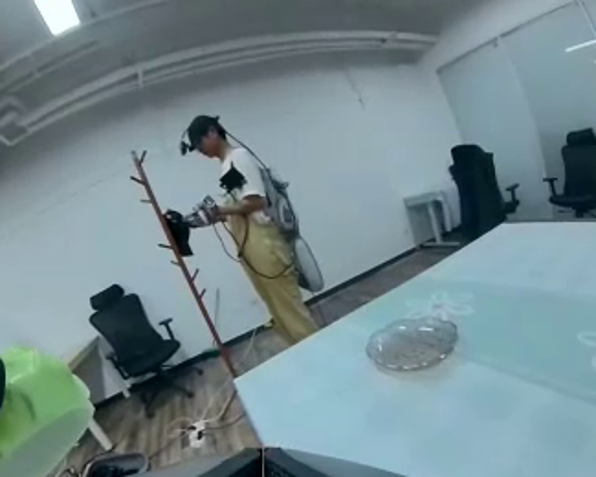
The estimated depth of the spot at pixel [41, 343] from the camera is 215 cm.
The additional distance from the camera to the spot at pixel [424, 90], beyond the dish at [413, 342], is 349 cm.
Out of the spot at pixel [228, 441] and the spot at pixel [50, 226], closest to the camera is the spot at pixel [228, 441].
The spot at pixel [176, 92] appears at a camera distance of 288 cm.
